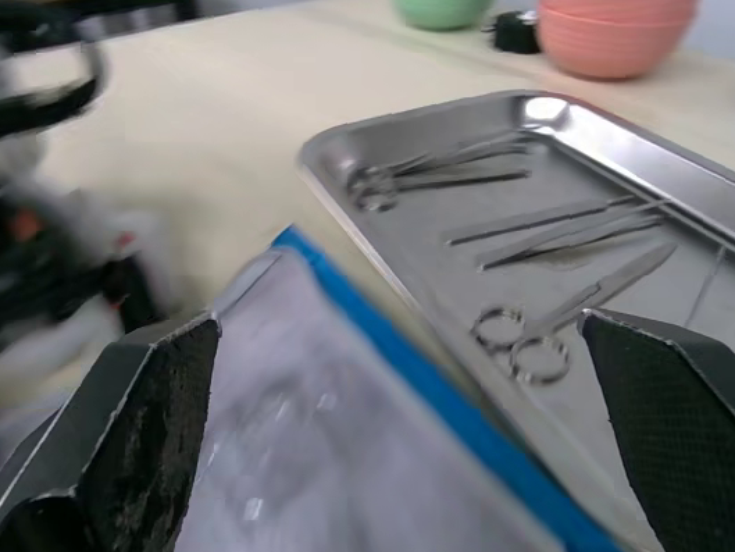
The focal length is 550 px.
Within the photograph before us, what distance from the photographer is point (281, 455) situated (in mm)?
167

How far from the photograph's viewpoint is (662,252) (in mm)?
268

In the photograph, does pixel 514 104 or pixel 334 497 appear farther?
pixel 514 104

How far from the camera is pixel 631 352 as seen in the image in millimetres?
85

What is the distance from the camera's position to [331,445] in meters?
0.169

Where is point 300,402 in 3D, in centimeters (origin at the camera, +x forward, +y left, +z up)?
(18.2, 2.3, -4.3)

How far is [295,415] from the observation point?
0.178 metres

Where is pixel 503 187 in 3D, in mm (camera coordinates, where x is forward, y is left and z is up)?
(317, -77, 51)

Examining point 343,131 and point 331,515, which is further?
point 343,131

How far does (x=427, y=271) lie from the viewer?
0.809 feet

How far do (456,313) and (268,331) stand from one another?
0.076 meters

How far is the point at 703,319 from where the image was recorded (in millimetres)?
230

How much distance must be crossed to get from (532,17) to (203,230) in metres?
0.421

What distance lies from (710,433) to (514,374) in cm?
13.3

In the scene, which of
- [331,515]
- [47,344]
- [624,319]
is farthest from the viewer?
[47,344]

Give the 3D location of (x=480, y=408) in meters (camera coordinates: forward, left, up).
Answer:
(0.180, -0.037, -0.044)

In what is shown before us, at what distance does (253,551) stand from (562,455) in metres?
0.095

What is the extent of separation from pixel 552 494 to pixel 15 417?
0.575 feet

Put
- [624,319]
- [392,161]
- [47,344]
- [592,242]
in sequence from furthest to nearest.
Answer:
[392,161] > [592,242] > [47,344] > [624,319]

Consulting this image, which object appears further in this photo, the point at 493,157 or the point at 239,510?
the point at 493,157

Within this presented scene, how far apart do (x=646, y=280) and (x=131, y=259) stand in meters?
0.224

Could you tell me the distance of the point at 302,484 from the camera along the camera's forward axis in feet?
0.524

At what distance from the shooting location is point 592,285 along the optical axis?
24.6 cm
